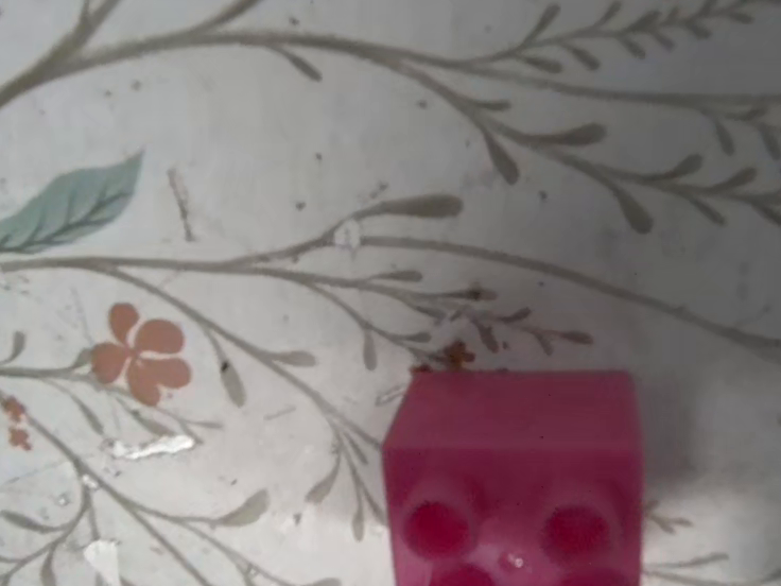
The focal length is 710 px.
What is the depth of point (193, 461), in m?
0.114
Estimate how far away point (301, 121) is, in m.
0.094
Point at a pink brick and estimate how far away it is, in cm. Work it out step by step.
Position in the image: (516, 478)
Edge pixels: (391, 526), (640, 526)
Span in the image = 640 − 391 = 249 px
Real span ≈ 2.9 cm
Depth = focal length × real span ÷ span in the image = 710 × 2.9 ÷ 249 = 8.3 cm
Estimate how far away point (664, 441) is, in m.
0.103
